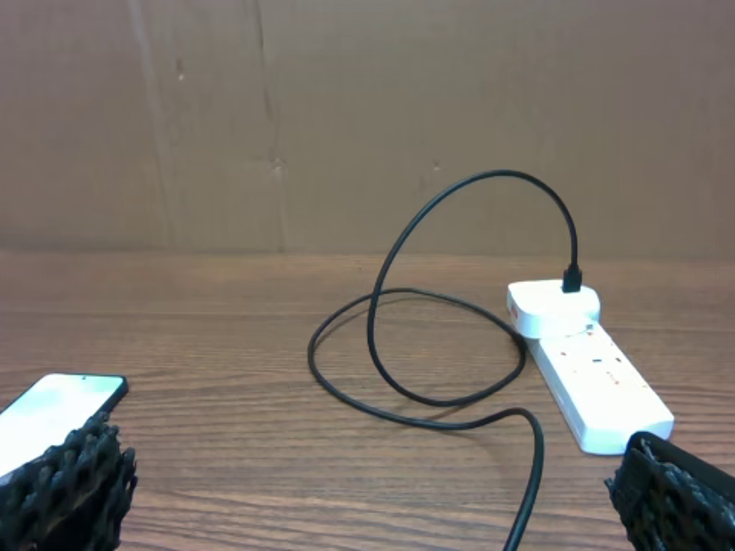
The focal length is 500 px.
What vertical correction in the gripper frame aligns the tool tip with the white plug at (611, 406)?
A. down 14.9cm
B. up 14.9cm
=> A.
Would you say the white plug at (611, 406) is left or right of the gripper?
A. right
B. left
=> A.
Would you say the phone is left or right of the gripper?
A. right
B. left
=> B.
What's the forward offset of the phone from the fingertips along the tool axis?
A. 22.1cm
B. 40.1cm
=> A.
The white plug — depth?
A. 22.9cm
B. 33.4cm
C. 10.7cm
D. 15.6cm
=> B.
